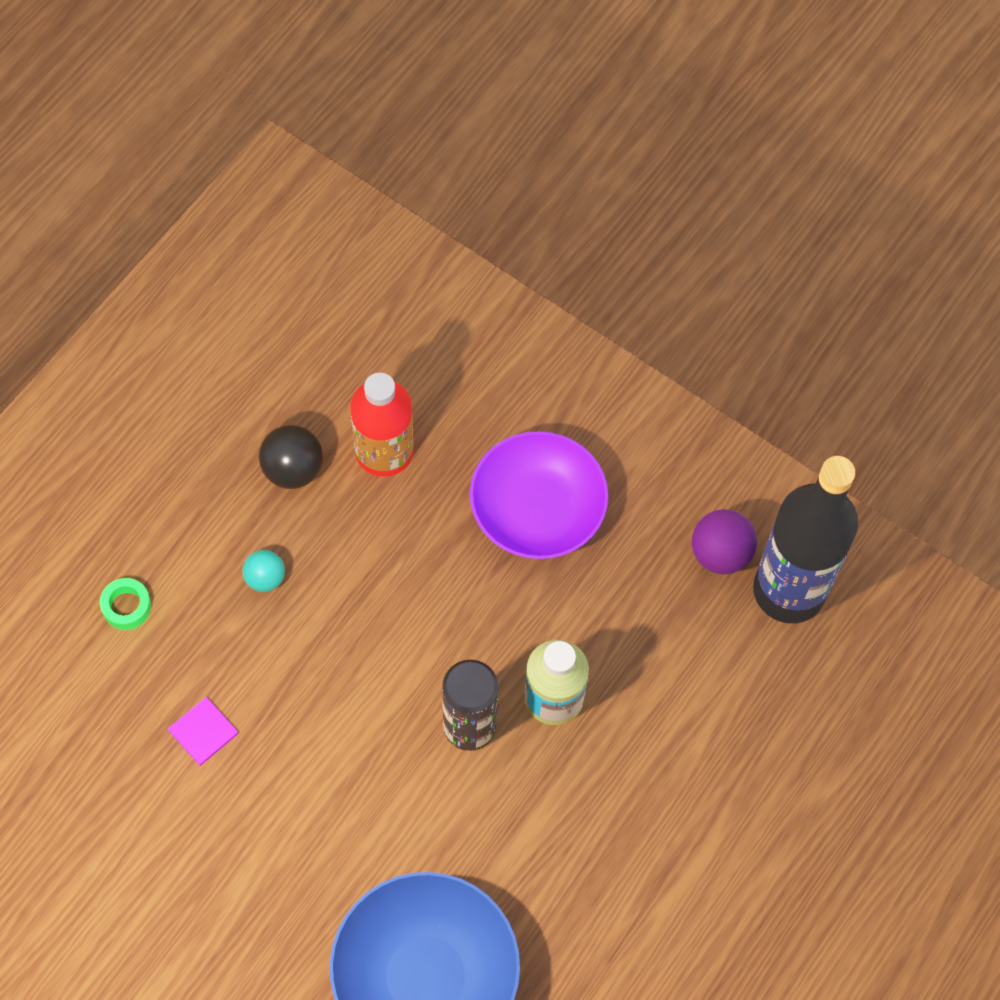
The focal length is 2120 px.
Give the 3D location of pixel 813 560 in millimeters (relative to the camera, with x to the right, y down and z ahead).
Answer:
(297, 57, 2009)

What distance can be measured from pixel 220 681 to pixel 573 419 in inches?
18.31

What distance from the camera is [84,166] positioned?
10.468 ft

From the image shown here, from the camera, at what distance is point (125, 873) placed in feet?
6.748

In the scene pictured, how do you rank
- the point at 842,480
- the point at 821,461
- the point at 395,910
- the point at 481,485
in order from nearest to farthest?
the point at 842,480, the point at 395,910, the point at 481,485, the point at 821,461

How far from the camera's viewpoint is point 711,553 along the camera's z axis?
214.2 centimetres

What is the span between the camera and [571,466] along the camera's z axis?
87.39 inches

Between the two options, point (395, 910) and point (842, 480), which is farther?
point (395, 910)

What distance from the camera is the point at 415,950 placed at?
2.029 m

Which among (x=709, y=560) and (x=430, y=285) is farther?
(x=430, y=285)

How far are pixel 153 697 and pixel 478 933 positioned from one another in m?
0.405

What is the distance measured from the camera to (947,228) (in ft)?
10.425

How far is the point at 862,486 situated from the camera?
300.9cm

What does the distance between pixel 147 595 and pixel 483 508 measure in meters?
0.354

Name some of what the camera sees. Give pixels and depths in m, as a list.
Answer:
- bottle (556, 682): 2.033 m

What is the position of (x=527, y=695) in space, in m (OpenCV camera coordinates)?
(0.027, 0.193, 2.096)

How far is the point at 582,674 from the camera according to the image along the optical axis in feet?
6.710
